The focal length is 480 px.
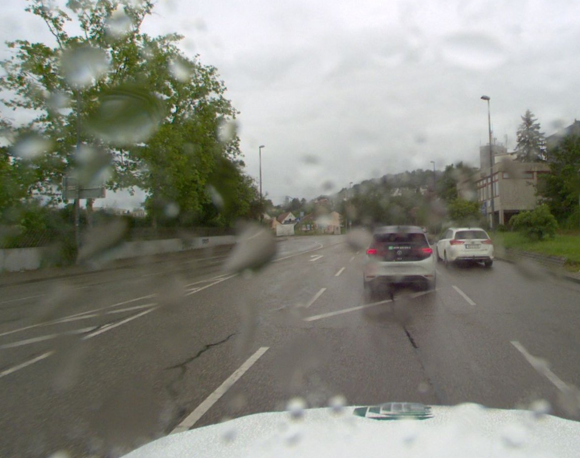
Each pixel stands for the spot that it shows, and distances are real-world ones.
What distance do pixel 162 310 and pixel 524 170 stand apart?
45.9 m

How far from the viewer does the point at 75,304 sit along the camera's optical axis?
11.4 metres

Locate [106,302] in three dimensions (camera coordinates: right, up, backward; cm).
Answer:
(-380, -155, -1142)

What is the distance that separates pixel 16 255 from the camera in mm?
21275

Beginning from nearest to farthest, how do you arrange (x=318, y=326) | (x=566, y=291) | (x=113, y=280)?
1. (x=318, y=326)
2. (x=566, y=291)
3. (x=113, y=280)

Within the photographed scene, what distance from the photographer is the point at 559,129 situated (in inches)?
1376

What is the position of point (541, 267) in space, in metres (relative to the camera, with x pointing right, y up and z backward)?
(8.19, -1.24, -14.41)

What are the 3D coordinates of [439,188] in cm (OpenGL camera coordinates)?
(2160, 573, -6613)

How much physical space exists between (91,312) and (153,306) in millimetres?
1079

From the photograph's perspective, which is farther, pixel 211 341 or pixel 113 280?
pixel 113 280

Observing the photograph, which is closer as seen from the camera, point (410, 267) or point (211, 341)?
point (211, 341)

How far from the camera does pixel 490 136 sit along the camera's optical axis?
31024mm

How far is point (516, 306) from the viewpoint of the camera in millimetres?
8373

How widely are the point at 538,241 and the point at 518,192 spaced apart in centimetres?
2935

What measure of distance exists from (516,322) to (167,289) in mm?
9000

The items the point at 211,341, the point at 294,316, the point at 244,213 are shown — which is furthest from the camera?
the point at 244,213

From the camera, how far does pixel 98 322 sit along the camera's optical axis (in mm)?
8603

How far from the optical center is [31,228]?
73.8ft

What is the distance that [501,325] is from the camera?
6942mm

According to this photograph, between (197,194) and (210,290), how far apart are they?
23302 millimetres

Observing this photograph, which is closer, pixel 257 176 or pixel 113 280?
pixel 113 280

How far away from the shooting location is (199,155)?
33079mm

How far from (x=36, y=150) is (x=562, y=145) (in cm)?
3523
